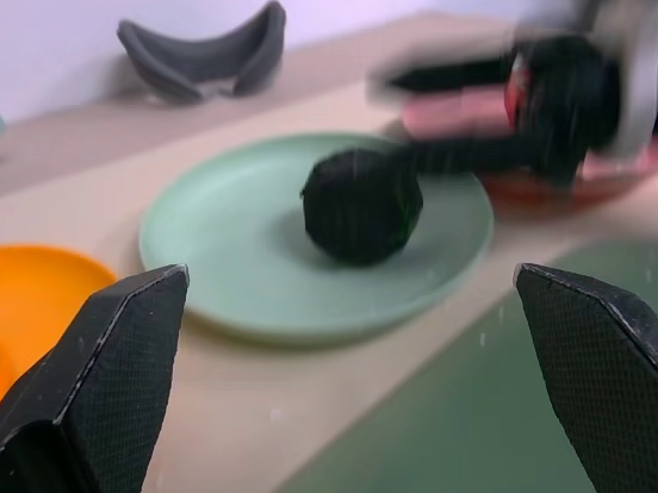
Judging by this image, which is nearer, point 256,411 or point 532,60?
point 256,411

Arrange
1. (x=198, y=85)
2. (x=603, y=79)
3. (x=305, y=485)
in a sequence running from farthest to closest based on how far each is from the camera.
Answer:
(x=198, y=85) > (x=603, y=79) > (x=305, y=485)

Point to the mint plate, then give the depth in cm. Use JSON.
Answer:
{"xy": [237, 275], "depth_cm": 25.1}

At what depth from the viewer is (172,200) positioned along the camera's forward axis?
29.4 centimetres

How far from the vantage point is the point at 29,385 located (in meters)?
0.059

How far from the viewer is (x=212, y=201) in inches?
12.11

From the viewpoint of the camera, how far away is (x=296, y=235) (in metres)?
0.279

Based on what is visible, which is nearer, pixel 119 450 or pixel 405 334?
pixel 119 450

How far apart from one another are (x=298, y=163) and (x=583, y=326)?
276mm

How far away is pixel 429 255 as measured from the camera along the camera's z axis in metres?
0.254

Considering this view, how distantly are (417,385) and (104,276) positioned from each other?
16.5 cm

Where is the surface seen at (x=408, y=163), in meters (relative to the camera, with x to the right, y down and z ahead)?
(0.036, -0.038, 0.214)

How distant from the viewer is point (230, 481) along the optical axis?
0.537 ft

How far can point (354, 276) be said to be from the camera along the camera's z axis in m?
0.246

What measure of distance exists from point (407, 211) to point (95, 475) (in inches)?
7.58

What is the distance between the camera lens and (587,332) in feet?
0.257

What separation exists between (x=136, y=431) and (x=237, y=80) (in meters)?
0.487

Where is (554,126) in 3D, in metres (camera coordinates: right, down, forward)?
(0.094, -0.050, 0.197)
